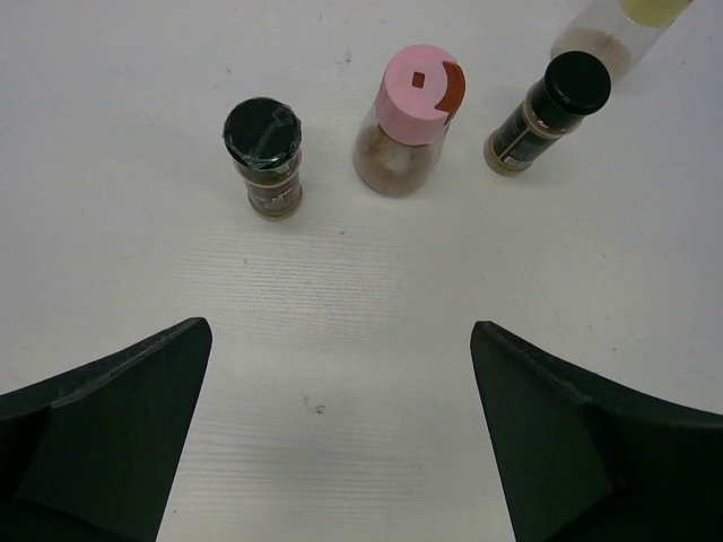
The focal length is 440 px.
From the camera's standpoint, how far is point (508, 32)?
1.224ft

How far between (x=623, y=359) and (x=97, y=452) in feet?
1.190

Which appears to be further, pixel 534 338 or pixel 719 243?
pixel 719 243

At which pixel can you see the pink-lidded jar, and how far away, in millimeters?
(412, 114), 238 millimeters

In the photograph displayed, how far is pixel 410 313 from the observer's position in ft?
1.079

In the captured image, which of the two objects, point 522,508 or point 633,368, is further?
point 633,368

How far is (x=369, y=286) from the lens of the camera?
0.329 meters

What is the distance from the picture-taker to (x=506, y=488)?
11.7 centimetres

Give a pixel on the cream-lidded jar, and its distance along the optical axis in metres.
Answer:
(633,17), 0.297 metres

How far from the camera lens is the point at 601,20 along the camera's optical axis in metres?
0.314

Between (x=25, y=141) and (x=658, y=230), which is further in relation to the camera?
(x=658, y=230)

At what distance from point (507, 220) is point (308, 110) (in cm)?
17.9

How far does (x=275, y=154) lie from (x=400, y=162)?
0.098m

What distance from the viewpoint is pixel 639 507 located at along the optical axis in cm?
6.4

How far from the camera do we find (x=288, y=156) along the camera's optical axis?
23.2cm

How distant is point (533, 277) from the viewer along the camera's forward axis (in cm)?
34.2

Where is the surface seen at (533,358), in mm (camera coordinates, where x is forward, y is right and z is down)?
(106, 43, 19)

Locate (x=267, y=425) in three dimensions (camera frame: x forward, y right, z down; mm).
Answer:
(308, -62, 103)

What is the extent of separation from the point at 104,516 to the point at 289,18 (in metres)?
0.372

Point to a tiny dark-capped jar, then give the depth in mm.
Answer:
(263, 154), 228 mm
